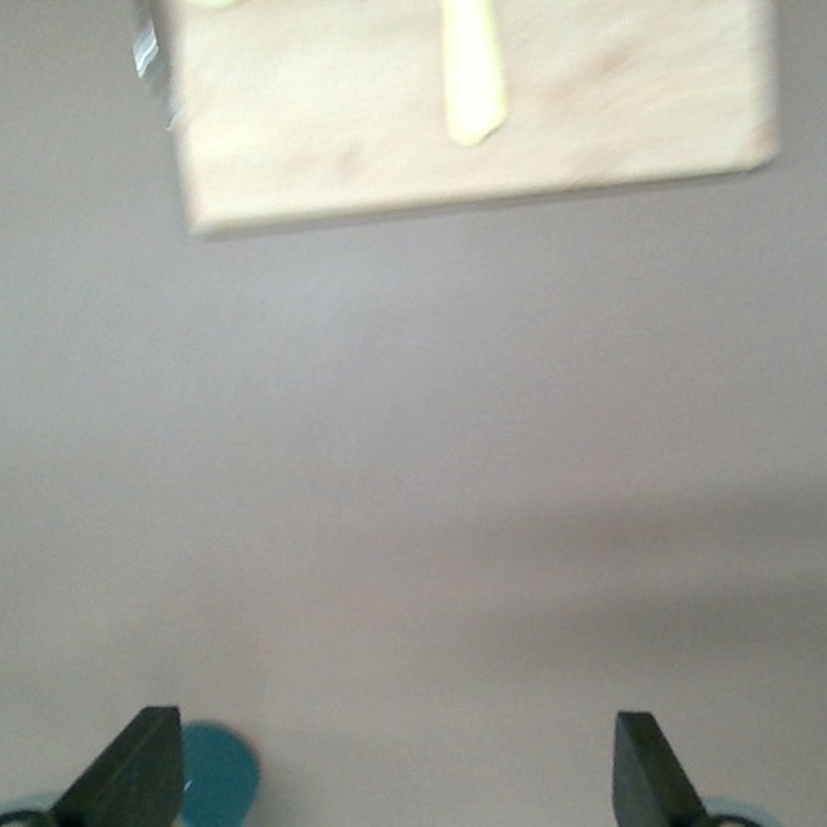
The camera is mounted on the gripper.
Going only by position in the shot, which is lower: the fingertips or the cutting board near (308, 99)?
the fingertips
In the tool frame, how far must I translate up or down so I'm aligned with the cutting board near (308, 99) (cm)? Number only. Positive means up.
24.0
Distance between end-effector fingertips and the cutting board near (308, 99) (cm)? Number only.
39.0
